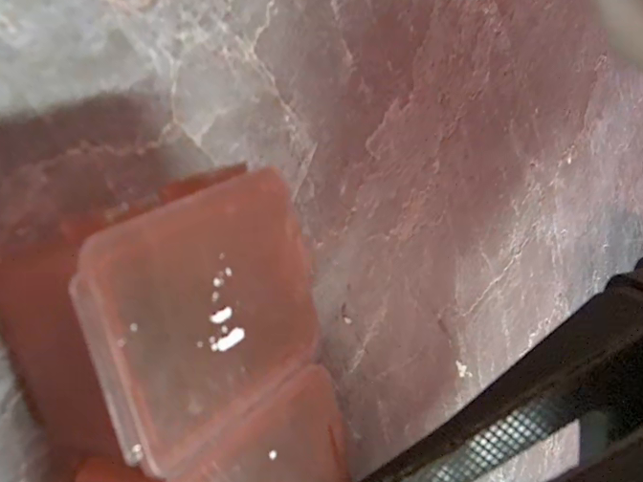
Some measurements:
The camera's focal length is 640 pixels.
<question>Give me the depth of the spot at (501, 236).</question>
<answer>8.9 in.</answer>
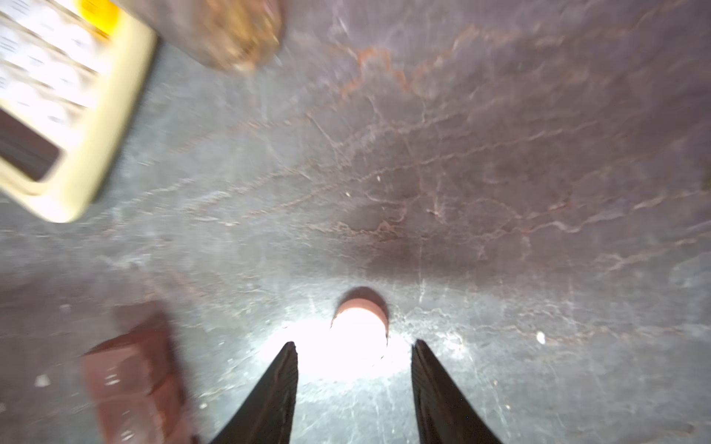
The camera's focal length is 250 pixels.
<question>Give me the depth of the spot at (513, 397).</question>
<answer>5.3 in.</answer>
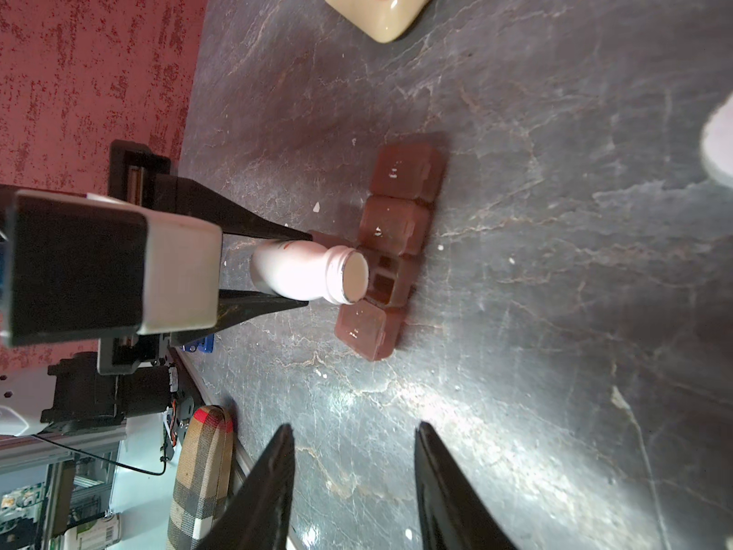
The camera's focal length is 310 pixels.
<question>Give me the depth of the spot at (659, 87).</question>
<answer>4.7 in.</answer>
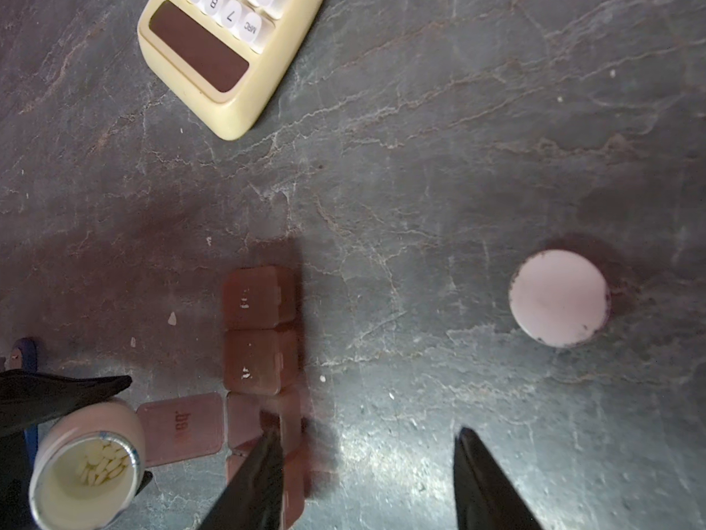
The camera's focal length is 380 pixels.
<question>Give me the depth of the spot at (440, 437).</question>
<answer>6.6 in.</answer>
